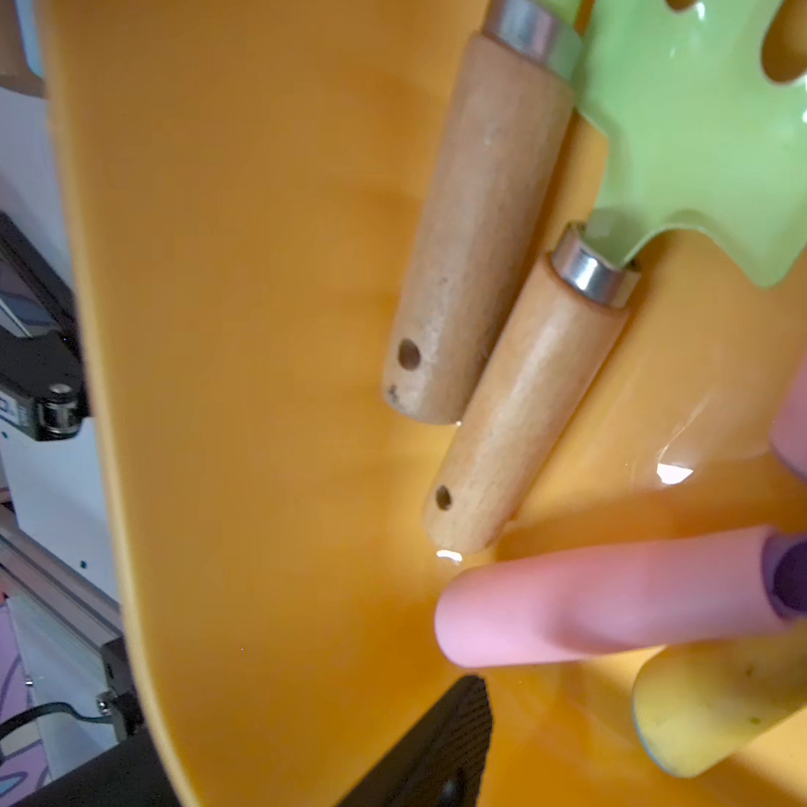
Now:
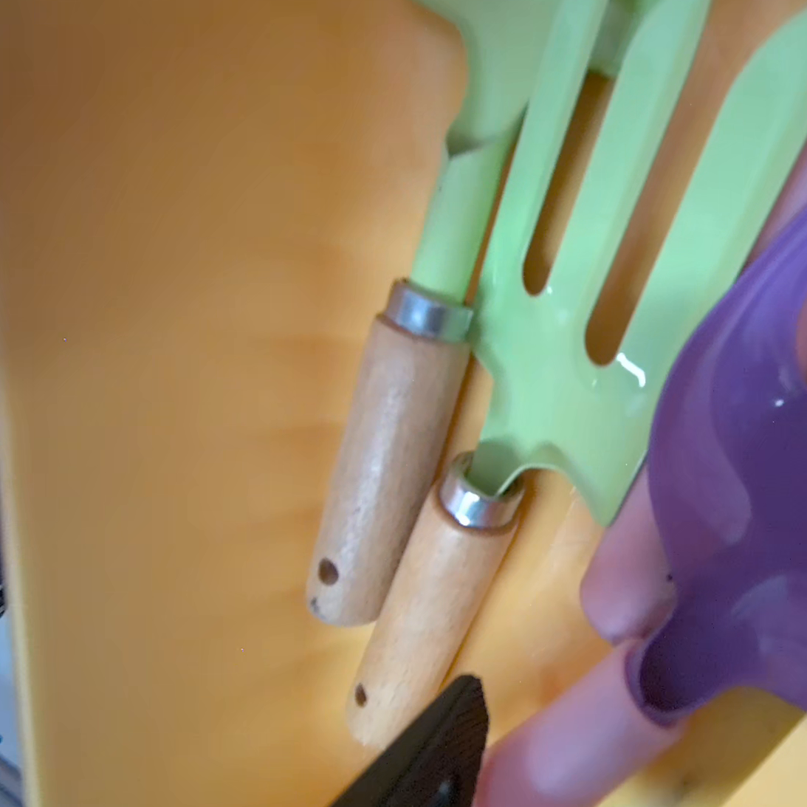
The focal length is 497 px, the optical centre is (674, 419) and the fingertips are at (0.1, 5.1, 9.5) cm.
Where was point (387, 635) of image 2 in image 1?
[480, 428]
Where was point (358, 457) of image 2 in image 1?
[447, 213]
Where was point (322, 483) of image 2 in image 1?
[404, 242]
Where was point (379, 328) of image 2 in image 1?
[477, 44]
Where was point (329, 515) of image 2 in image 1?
[411, 285]
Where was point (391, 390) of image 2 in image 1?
[489, 126]
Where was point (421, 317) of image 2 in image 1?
[528, 30]
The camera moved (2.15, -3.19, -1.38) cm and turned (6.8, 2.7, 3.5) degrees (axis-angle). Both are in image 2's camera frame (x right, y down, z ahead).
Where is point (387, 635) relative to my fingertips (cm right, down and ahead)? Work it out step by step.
Match in image 1: (480, 428)
Lens distortion: small, but non-square pixels can throw off triangulation
Estimated depth: about 12.7 cm
Right of the camera: about -7.3 cm
Down from the camera: about 5.2 cm
Offset = (right, down, depth) - fingertips = (-7.3, 5.2, 12.7) - (0.1, 5.1, 9.5) = (-7.4, 0.1, 3.2) cm
Would the fingertips close on that exact spot? no
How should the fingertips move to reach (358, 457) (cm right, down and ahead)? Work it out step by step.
Match in image 1: (447, 213)
Lens distortion: small, but non-square pixels can throw off triangulation
Estimated depth: about 11.7 cm
Right of the camera = (x - centre x) * depth / focal length = (358 - 674) * 11.7 / 497 = -7.4 cm
Down from the camera = (y - centre y) * depth / focal length = (457 - 419) * 11.7 / 497 = 0.9 cm
Offset = (right, down, depth) - fingertips = (-7.4, 0.9, 11.7) - (0.1, 5.1, 9.5) = (-7.5, -4.2, 2.2) cm
Would the fingertips close on that exact spot? no
